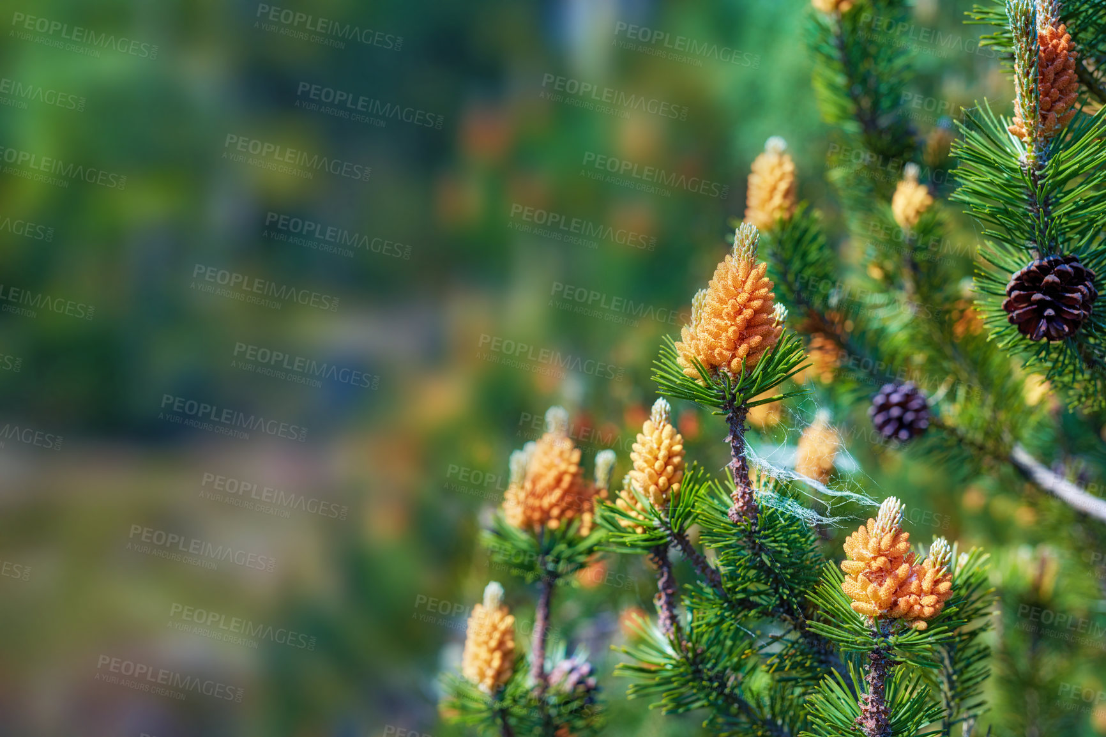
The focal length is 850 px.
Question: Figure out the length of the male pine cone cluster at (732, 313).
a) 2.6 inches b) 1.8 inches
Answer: b) 1.8 inches

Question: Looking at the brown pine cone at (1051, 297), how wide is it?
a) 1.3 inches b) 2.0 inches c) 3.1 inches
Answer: a) 1.3 inches

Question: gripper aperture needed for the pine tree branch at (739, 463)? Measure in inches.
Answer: 0.3 inches

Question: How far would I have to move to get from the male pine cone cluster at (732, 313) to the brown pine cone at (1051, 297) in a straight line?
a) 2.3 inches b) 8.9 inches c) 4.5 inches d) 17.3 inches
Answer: c) 4.5 inches

